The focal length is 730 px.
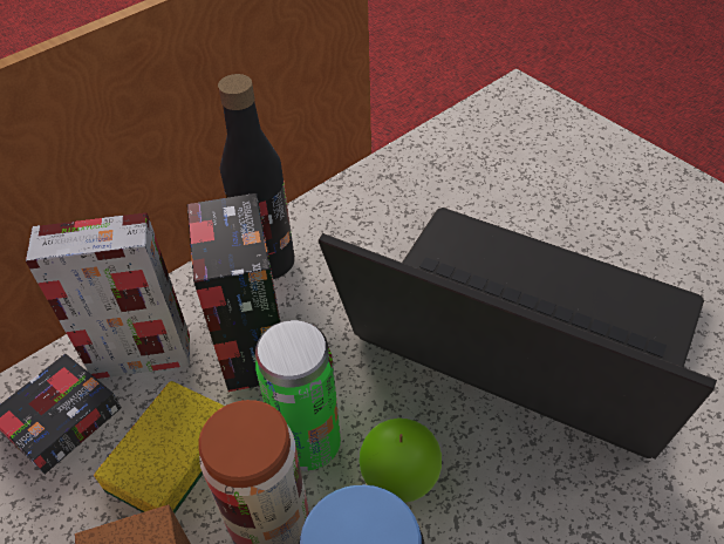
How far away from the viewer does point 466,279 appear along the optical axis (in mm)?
785

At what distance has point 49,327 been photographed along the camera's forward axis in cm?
119.9

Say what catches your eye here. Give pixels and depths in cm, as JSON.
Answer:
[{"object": "bottle", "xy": [255, 169], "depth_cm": 70.1}, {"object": "jar", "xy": [254, 477], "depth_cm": 49.7}]

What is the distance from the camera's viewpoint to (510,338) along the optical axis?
569 millimetres

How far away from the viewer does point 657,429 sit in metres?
0.586

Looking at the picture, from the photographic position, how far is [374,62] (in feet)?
8.307

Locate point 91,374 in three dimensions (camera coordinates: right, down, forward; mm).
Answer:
(-265, 101, 723)

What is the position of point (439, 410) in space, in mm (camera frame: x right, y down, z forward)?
(74, 132, 695)

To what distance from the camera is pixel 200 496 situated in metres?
0.645

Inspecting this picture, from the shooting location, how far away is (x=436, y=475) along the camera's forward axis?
609mm

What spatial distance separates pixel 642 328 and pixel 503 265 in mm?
158

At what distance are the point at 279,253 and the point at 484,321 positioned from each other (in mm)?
293

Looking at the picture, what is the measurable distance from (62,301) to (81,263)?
0.175 feet

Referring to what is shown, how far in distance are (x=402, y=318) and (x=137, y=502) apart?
0.898 ft

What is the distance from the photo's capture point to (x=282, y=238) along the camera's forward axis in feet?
2.551
